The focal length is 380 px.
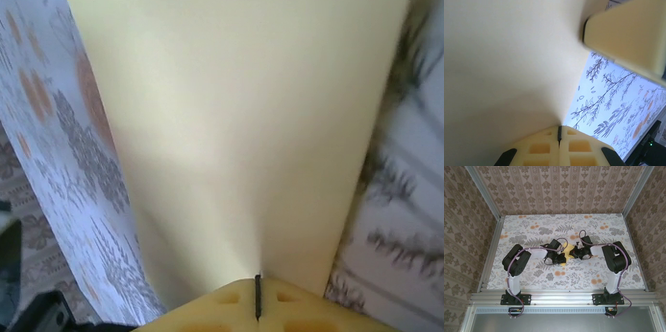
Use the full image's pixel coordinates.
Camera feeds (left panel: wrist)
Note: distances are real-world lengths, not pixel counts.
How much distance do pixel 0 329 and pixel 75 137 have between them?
0.332ft

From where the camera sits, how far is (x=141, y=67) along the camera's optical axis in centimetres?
10.3

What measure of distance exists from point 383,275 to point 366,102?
30 mm

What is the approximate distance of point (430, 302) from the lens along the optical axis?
0.06 metres

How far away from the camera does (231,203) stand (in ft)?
0.31

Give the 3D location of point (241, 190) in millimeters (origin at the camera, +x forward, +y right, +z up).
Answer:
(88, 5, -6)

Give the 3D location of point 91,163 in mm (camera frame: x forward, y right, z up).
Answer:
(200, -67, 2)

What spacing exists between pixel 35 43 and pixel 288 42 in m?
0.18

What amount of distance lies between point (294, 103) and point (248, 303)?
4.1 centimetres

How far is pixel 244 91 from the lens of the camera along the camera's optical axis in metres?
0.07

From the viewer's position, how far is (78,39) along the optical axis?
0.453ft

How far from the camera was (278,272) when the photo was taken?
8.8cm

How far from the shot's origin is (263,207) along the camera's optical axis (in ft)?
0.27

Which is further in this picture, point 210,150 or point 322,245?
point 210,150

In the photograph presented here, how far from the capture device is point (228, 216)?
98 millimetres

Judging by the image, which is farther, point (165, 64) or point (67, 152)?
point (67, 152)
